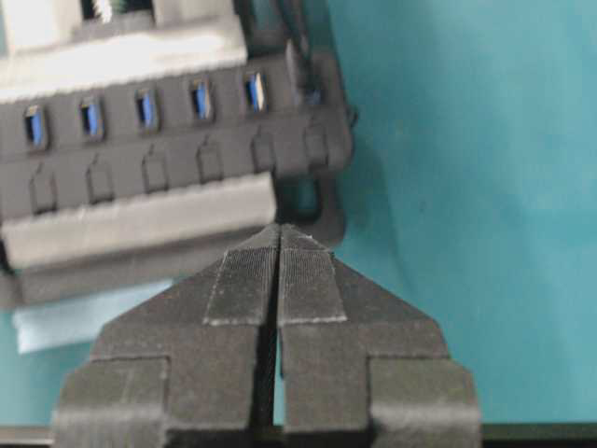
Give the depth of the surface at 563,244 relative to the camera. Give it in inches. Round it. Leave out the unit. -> 11
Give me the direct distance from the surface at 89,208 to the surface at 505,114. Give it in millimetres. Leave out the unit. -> 199
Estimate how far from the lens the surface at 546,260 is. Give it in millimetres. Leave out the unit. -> 289
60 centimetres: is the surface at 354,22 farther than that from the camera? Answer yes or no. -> no
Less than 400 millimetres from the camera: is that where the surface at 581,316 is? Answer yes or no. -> yes
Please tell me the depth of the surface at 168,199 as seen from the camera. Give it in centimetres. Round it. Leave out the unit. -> 23
